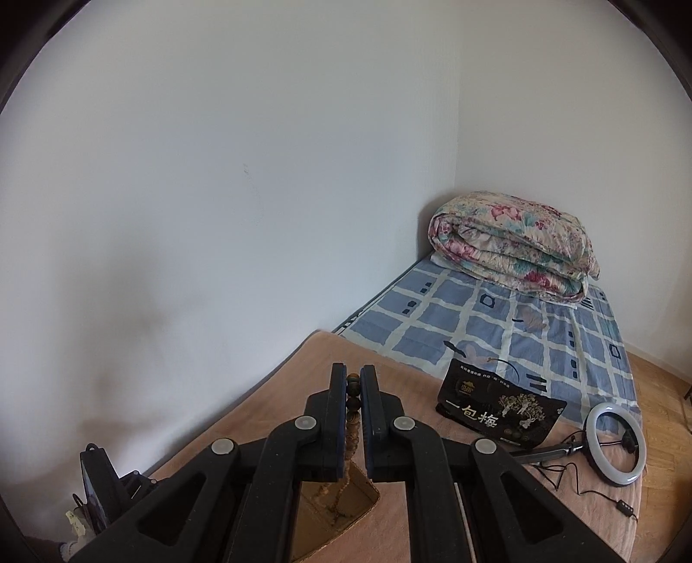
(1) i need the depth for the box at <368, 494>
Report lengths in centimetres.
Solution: 33.4 cm
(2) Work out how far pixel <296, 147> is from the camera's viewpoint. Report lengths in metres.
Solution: 0.429 m
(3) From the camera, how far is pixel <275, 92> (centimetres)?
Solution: 33.9 cm
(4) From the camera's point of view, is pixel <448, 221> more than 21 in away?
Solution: yep
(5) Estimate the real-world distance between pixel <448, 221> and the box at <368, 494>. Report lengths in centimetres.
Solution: 93.3 cm
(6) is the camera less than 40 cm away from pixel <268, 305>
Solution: nope
